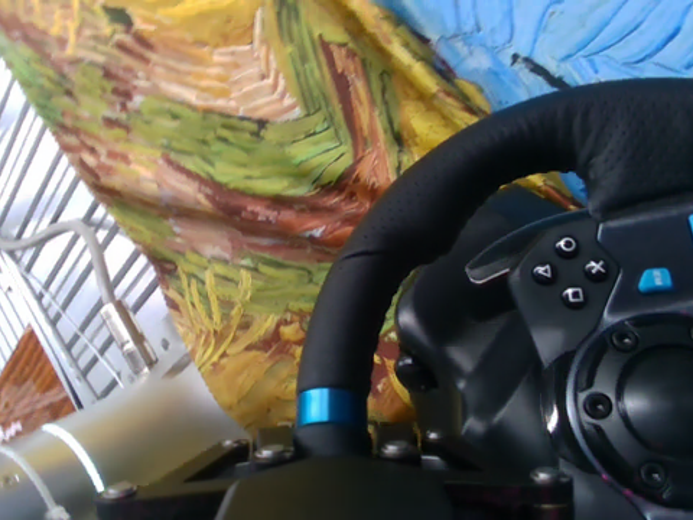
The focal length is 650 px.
please estimate depth for the spot at [439, 124]
Use a full sentence.
=> The picture puts the spot at [439, 124] at a depth of 45.2cm.
how far is the spot at [33, 383] from the spot at [439, 124] in real life
Use a full sentence.
=> The direct distance between the spot at [439, 124] and the spot at [33, 383] works out to 104.1cm.
Tell me the distance from the viewpoint to the spot at [23, 123]. Use a full sentence.
=> Measured from the camera, the spot at [23, 123] is 83.6cm away.
